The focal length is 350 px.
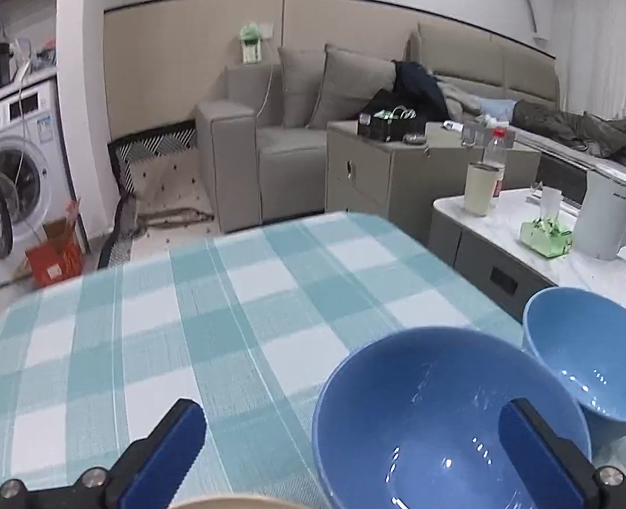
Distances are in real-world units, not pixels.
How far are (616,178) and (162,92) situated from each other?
206.8 centimetres

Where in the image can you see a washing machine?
[11,175]

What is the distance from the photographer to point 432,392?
23.4 cm

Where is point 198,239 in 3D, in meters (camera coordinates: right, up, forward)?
(-0.510, 0.077, 1.517)

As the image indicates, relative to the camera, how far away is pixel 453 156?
38.03 inches

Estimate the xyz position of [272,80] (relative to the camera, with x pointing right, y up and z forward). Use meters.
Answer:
(-0.247, 0.979, 1.797)

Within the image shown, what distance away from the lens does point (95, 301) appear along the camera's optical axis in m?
0.42

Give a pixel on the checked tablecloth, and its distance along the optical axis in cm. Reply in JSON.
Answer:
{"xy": [154, 319], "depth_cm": 38.5}

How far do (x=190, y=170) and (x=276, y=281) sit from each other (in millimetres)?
1801

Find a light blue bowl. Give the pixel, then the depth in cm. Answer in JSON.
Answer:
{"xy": [593, 354], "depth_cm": 26.2}

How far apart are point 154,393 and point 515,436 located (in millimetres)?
309

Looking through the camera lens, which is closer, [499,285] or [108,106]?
[499,285]

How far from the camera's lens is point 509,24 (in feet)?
7.38

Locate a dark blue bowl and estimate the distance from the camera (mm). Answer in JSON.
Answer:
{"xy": [435, 446], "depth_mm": 219}

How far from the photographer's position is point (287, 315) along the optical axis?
388mm

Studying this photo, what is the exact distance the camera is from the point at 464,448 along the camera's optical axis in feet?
0.70

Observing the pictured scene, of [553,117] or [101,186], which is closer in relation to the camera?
[101,186]

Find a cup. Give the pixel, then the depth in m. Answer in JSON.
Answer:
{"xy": [481, 186], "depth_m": 0.802}

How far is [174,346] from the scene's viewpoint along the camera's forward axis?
1.139 ft

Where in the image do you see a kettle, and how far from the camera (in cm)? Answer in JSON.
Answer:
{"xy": [607, 216], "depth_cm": 63.7}

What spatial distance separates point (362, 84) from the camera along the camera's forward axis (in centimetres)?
162.4

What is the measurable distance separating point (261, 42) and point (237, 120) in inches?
34.88

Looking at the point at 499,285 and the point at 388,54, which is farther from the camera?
the point at 388,54
